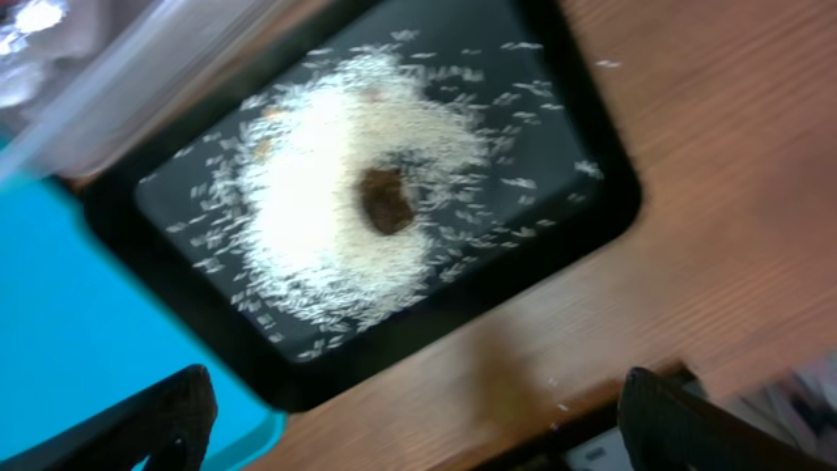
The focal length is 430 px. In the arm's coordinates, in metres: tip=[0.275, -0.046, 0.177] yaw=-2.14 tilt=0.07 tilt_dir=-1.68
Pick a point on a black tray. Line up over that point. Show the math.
Black tray: pixel (135, 203)
Where the gripper would land: (399, 176)
Gap right in the image ≈ -0.163 m
Gap up in the image ≈ -0.016 m
Image right, in the arm's axes = (cos(yaw), sin(yaw)) = (cos(-2.14), sin(-2.14)) = (-0.539, -0.842)
Image up, in the arm's axes = (-sin(yaw), cos(yaw)) = (0.842, -0.539)
Move = gap right × image right + gap up × image up = -0.163 × (-0.539, -0.842) + (-0.016) × (0.842, -0.539) = (0.074, 0.146) m
Goal = tip + move = (0.275, -0.046) + (0.074, 0.146) = (0.349, 0.100) m
Length of the move = √(0.074² + 0.146²) = 0.164 m
Lined up to begin with (within 0.02 m)? 0.164 ≥ 0.02, so no
